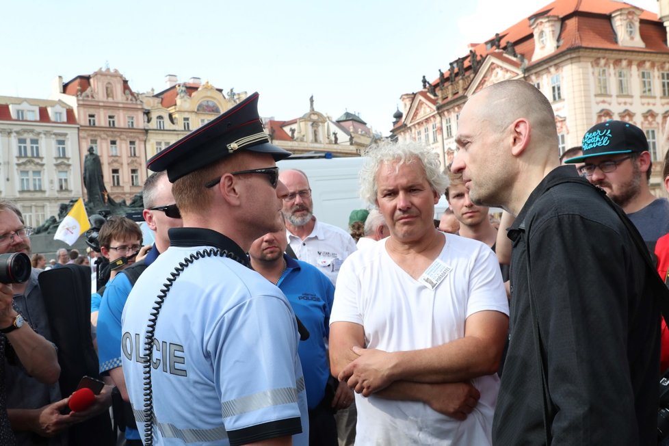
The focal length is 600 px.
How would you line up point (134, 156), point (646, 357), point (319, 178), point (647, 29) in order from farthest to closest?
point (134, 156), point (647, 29), point (319, 178), point (646, 357)

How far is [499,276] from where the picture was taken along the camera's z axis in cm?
286

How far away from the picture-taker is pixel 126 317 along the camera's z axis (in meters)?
1.91

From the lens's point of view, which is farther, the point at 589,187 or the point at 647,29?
the point at 647,29

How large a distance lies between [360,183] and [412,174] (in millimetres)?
529

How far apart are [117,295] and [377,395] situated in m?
1.60

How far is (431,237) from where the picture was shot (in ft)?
9.85

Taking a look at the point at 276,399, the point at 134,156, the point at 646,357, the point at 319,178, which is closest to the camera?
the point at 276,399

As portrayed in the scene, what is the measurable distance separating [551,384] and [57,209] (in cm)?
6356

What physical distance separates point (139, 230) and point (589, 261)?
14.2ft

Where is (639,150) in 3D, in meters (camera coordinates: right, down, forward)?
(1.98, -0.47, 3.88)

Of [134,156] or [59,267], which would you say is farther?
[134,156]

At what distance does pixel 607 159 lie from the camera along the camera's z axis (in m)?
3.90

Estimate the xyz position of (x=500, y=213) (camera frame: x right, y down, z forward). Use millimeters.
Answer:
(2848, -159, 10289)

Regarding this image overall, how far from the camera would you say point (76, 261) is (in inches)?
593

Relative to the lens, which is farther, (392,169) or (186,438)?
(392,169)

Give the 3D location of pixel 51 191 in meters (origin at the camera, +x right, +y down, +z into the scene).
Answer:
(-27.05, -2.98, 57.31)

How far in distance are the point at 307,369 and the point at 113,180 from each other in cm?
6227

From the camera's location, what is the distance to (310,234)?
5551 mm

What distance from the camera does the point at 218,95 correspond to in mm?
69375

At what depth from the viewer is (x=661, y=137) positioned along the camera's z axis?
3881cm

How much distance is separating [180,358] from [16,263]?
1.35 m

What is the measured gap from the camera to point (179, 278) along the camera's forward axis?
68.1 inches
